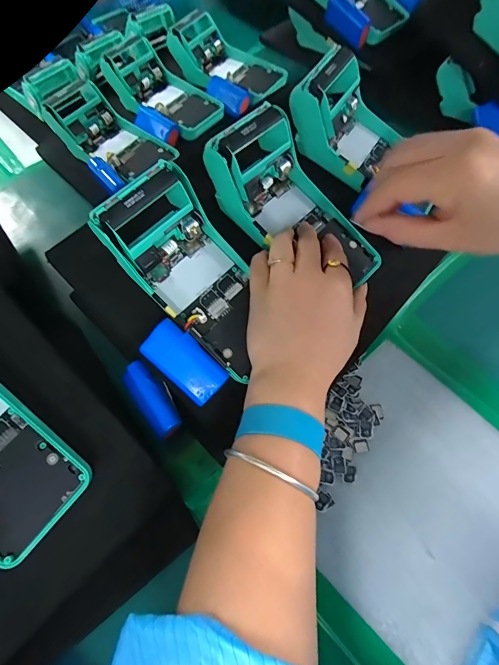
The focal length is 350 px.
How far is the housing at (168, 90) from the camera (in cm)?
48.9
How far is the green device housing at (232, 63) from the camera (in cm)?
50.9
